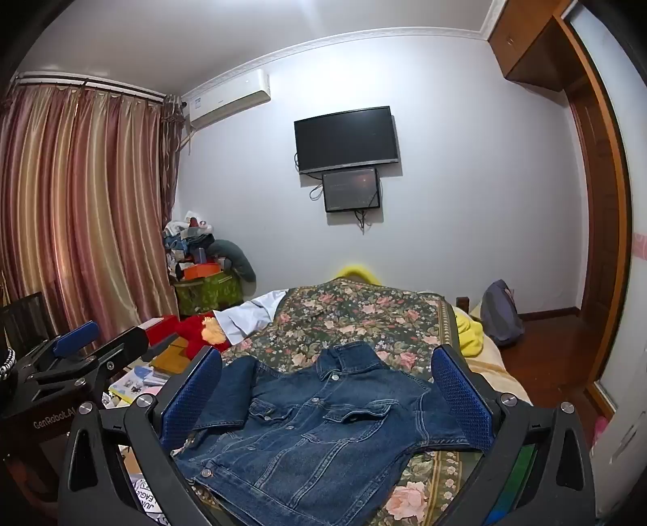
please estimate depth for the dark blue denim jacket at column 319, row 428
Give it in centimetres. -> Around 38.1 centimetres
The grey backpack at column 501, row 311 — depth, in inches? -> Around 55.4 inches
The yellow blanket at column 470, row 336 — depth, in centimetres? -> Around 66.9 centimetres
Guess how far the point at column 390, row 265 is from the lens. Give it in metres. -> Around 1.817 metres
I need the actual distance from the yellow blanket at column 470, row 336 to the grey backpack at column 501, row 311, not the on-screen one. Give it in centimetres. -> Around 106.8 centimetres
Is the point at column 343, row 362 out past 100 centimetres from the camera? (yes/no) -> No
